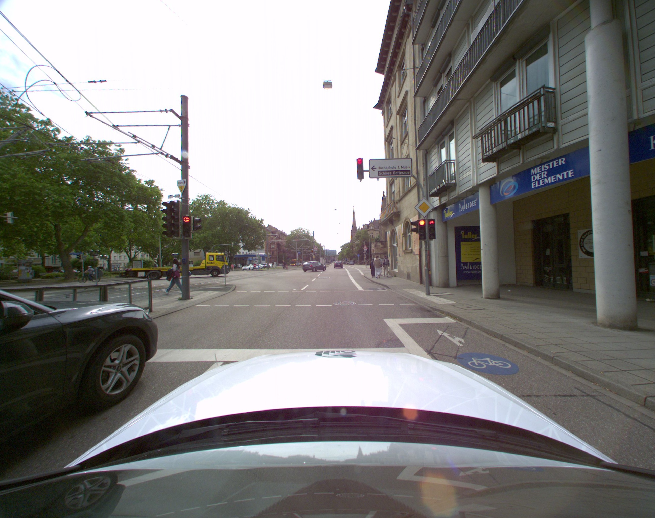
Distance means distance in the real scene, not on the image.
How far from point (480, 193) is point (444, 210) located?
3.14 metres

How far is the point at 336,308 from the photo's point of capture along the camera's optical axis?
298 inches

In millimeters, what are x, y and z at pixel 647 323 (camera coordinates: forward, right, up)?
(4776, 6142, -1276)

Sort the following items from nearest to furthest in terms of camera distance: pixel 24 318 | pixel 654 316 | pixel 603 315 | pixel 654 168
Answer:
pixel 24 318 < pixel 603 315 < pixel 654 316 < pixel 654 168

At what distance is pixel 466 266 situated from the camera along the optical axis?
481 inches

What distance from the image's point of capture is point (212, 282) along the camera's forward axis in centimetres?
1863

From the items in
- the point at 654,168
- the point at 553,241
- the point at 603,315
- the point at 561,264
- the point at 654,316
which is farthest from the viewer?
the point at 553,241

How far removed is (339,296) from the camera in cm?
1021

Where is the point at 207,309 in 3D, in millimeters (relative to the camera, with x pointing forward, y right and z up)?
(7650, -3894, -1593)

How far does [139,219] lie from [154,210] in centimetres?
405

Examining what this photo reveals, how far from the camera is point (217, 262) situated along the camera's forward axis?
26.5 meters

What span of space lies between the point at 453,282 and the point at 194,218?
12044 mm

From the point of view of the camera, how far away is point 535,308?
6.44 m

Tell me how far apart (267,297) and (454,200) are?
956 cm

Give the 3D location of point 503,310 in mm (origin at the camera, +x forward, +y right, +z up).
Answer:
(6267, 4389, -1346)

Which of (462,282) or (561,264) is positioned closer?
(561,264)

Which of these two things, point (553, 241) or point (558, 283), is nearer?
point (558, 283)

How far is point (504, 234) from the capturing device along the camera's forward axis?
39.8 feet

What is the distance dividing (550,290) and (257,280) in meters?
18.2

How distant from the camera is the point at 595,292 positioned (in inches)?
191

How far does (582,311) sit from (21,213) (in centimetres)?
4116

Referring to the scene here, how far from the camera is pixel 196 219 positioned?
9.52 meters
